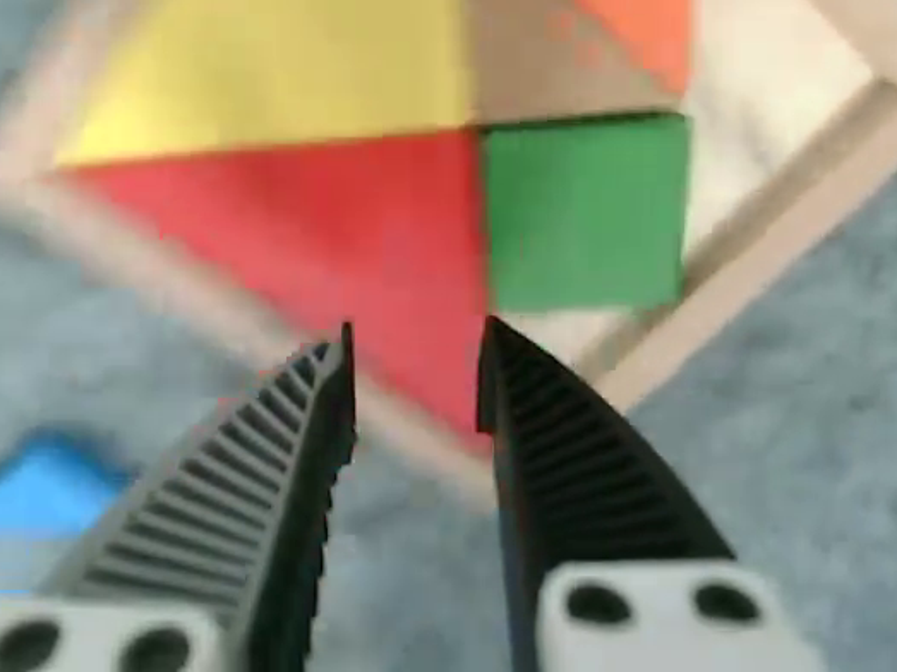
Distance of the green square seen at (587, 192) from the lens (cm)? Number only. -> 13.8
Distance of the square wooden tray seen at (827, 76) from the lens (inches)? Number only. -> 5.2
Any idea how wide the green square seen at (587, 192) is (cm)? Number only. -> 3.5
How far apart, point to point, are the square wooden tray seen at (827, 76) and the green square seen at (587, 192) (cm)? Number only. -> 4.4
